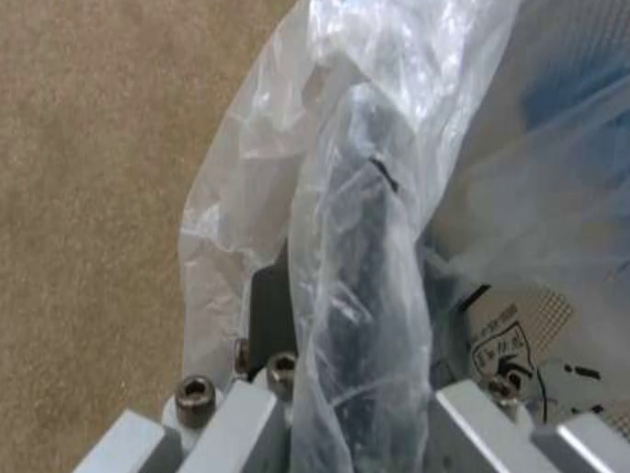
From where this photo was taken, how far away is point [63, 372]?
0.354 metres.
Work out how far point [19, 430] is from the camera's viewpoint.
0.328 metres.
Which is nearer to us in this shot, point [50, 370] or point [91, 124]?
Point [50, 370].
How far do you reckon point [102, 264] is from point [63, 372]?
0.081 metres.
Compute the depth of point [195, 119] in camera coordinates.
0.491 metres.
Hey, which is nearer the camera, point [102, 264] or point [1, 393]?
Point [1, 393].
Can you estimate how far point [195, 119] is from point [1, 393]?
0.276 metres.
